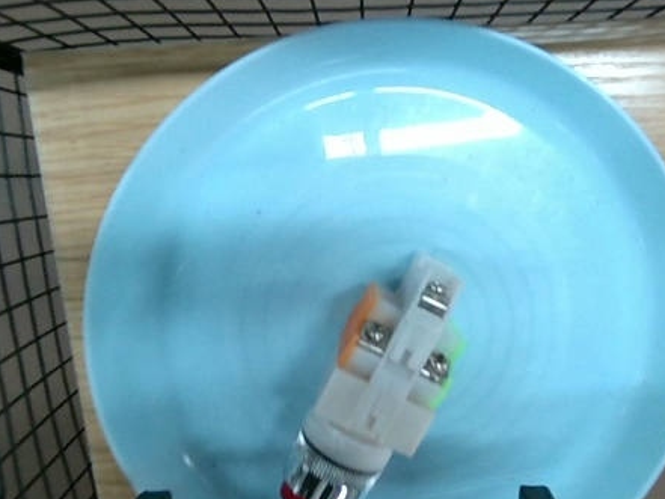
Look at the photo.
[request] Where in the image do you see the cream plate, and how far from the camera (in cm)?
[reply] I don't see the cream plate anywhere in the frame.
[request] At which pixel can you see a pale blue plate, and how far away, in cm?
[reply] (202, 288), 19 cm
